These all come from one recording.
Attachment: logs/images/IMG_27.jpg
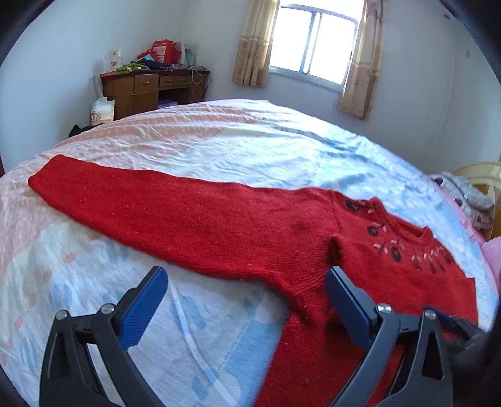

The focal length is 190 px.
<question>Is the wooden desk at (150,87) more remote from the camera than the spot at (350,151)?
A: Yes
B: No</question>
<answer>A</answer>
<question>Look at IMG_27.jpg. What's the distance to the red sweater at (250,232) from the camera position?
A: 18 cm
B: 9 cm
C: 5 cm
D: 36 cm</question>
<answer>A</answer>
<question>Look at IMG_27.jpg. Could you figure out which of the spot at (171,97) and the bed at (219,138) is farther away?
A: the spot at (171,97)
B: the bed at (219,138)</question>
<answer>A</answer>
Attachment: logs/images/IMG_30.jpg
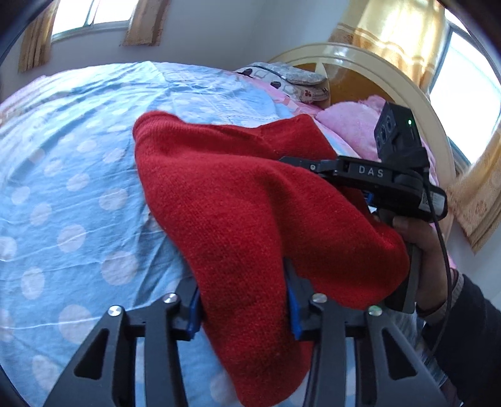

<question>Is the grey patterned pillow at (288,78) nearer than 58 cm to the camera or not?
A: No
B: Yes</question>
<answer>A</answer>
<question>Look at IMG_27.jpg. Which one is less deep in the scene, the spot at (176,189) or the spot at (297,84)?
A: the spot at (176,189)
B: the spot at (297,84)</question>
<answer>A</answer>
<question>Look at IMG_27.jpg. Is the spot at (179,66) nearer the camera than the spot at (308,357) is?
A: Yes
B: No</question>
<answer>B</answer>
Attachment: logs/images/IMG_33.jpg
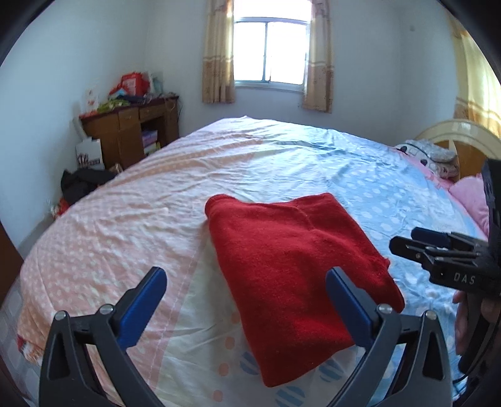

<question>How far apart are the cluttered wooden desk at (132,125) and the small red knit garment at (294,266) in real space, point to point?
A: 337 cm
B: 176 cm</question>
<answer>B</answer>
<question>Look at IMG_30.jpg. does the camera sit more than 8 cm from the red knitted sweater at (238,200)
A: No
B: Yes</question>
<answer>B</answer>
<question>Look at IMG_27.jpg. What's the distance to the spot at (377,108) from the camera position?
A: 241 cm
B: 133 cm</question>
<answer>B</answer>
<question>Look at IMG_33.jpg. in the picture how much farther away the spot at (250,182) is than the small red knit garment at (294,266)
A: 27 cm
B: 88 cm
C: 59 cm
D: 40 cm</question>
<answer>A</answer>
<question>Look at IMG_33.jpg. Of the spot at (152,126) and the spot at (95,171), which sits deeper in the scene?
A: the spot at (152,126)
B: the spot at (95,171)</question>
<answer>A</answer>
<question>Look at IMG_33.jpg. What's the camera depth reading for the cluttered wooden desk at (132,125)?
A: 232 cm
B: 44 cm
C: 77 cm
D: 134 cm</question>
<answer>D</answer>
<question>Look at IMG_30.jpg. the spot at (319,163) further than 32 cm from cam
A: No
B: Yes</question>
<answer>A</answer>
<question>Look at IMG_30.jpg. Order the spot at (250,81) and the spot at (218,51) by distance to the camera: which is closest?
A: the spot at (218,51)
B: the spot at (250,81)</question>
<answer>B</answer>
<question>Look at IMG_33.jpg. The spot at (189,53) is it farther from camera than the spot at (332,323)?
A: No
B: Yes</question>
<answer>B</answer>
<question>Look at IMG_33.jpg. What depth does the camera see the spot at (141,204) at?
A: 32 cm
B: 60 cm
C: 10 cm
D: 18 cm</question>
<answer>A</answer>
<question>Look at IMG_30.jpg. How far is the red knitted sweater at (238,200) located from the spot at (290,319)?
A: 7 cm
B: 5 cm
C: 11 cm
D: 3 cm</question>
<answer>A</answer>
